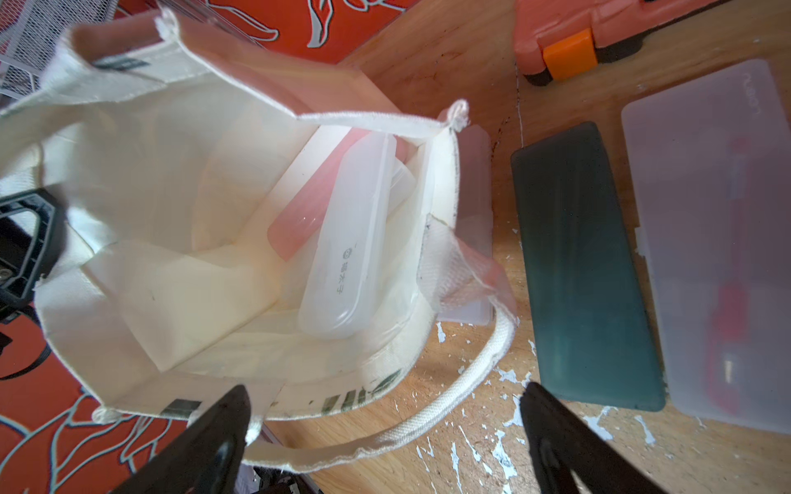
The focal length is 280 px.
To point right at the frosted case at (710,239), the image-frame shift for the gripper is up.
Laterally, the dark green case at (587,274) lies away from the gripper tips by fifteen centimetres to the right.
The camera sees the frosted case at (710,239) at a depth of seventeen centimetres.
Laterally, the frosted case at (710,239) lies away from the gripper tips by twenty centimetres to the right.
